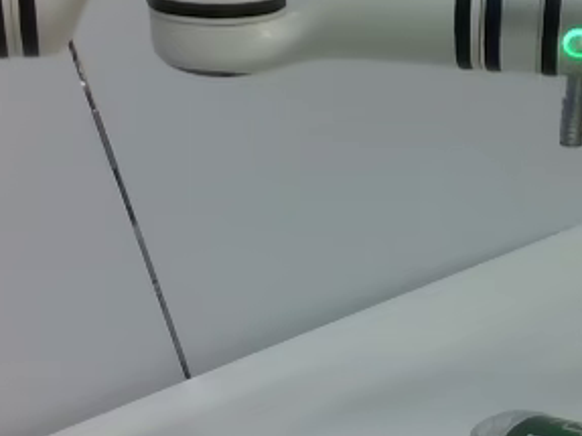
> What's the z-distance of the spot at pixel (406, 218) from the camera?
About 98.5 cm from the camera.
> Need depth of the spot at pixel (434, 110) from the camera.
97.5 cm or so.
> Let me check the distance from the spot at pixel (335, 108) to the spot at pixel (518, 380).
Approximately 30.2 cm.
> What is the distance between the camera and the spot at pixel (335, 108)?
Approximately 95.6 cm.
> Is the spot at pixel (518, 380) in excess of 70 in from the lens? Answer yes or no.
no
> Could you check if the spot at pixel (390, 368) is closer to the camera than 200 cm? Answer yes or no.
yes
